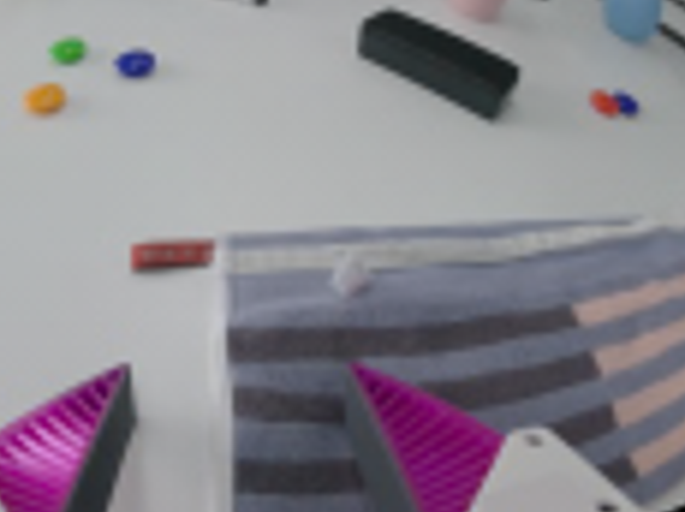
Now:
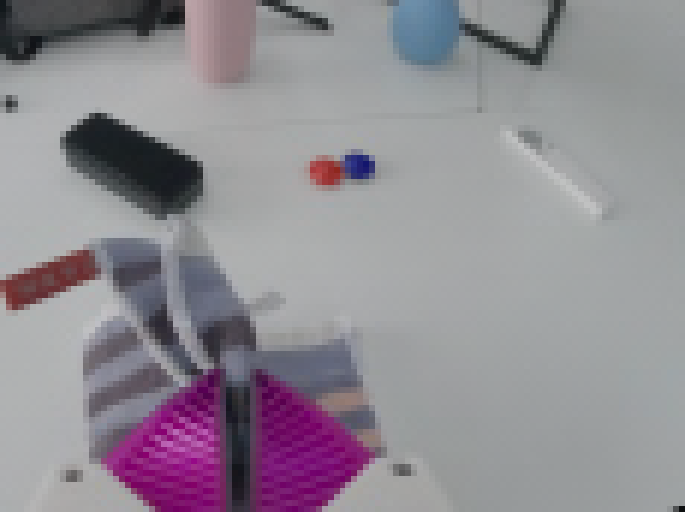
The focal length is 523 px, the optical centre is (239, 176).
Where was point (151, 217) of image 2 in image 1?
[476, 116]
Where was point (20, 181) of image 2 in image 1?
[304, 64]
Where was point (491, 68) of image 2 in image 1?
[675, 56]
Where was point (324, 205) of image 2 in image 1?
[611, 130]
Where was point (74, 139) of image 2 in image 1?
[378, 27]
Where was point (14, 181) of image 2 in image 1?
[297, 63]
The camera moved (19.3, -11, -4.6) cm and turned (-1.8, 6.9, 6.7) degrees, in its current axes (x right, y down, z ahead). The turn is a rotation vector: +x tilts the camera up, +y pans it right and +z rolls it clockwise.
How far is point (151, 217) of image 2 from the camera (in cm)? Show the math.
Match in image 1: (476, 116)
Lens distortion: too large to triangulate
Depth by eye ≈ 42.7 cm
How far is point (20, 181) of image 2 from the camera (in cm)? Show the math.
Match in image 1: (304, 64)
Lens distortion: too large to triangulate
Depth by eye ≈ 45.3 cm
